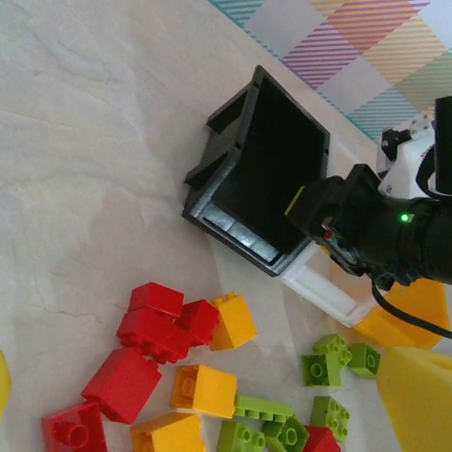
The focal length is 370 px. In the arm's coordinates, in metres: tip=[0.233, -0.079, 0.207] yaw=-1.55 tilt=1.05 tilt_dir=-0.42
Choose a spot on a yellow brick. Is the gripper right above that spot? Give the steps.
Yellow brick: pixel (206, 390)
Spot straight below the gripper: (10, 390)
Error right in the picture ≈ 0.131 m
Error up in the picture ≈ 0.001 m
Picture right, in the arm's axes = (cos(yaw), sin(yaw)) = (cos(-1.55), sin(-1.55)) = (0.021, -1.000)
Picture up, in the arm's axes = (-sin(yaw), cos(yaw)) = (1.000, 0.021)
Move = error right · picture right + error up · picture up = 0.131 · (0.021, -1.000) + 0.001 · (1.000, 0.021) = (0.004, -0.131) m
Goal = tip + move = (0.233, -0.079) + (0.004, -0.131) = (0.237, -0.210) m
Distance to move = √(0.004² + (-0.131)²) = 0.131 m
Lined up (within 0.02 m)? 0.131 ≥ 0.02, so no
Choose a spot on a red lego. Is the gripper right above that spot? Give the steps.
Red lego: pixel (126, 379)
Spot straight below the gripper: (10, 390)
Error right in the picture ≈ 0.064 m
Error up in the picture ≈ 0.008 m
Picture right, in the arm's axes = (cos(yaw), sin(yaw)) = (cos(-1.55), sin(-1.55)) = (0.021, -1.000)
Picture up, in the arm's axes = (-sin(yaw), cos(yaw)) = (1.000, 0.021)
Move = error right · picture right + error up · picture up = 0.064 · (0.021, -1.000) + 0.008 · (1.000, 0.021) = (0.009, -0.064) m
Goal = tip + move = (0.233, -0.079) + (0.009, -0.064) = (0.242, -0.143) m
Distance to move = √(0.009² + (-0.064)²) = 0.065 m
Lined up (within 0.02 m)? 0.065 ≥ 0.02, so no
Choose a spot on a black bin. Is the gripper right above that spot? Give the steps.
Black bin: pixel (266, 150)
Spot straight below the gripper: (10, 390)
Error right in the picture ≈ 0.229 m
Error up in the picture ≈ 0.266 m
Picture right, in the arm's axes = (cos(yaw), sin(yaw)) = (cos(-1.55), sin(-1.55)) = (0.021, -1.000)
Picture up, in the arm's axes = (-sin(yaw), cos(yaw)) = (1.000, 0.021)
Move = error right · picture right + error up · picture up = 0.229 · (0.021, -1.000) + 0.266 · (1.000, 0.021) = (0.271, -0.223) m
Goal = tip + move = (0.233, -0.079) + (0.271, -0.223) = (0.504, -0.302) m
Distance to move = √(0.271² + (-0.223)²) = 0.351 m
Lined up (within 0.02 m)? 0.351 ≥ 0.02, so no
